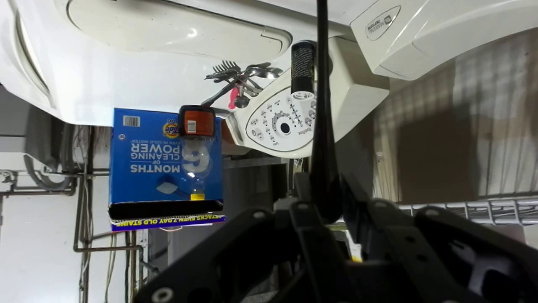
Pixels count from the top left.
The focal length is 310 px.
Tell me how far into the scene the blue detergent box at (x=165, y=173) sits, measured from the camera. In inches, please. 33.0 in
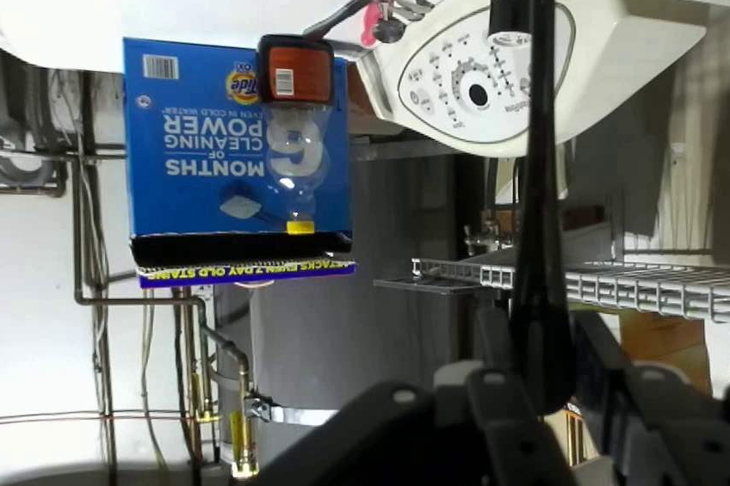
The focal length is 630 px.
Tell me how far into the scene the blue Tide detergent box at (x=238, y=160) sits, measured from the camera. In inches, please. 33.8 in
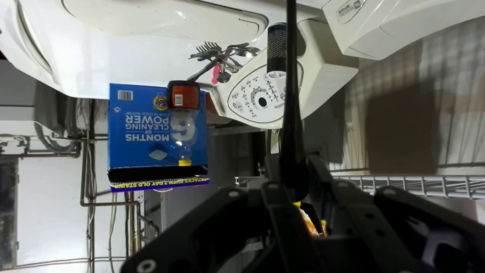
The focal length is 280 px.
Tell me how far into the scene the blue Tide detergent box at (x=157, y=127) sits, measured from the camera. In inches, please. 33.8 in
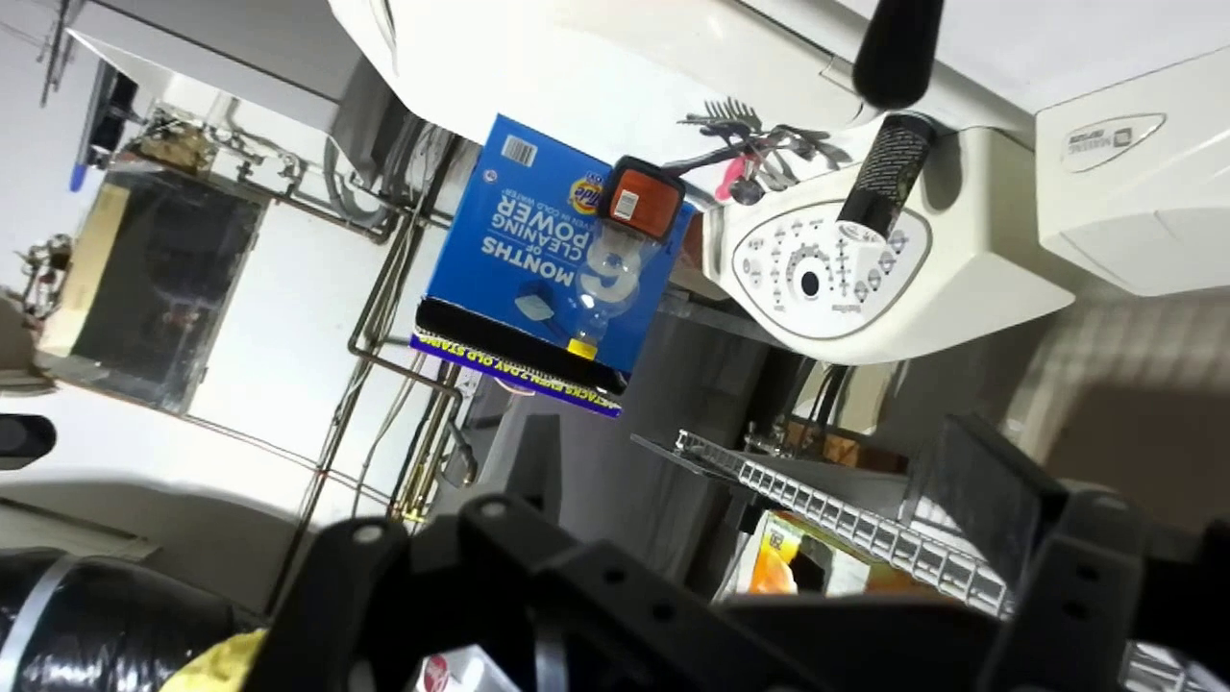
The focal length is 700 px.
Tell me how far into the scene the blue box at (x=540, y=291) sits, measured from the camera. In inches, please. 36.3 in
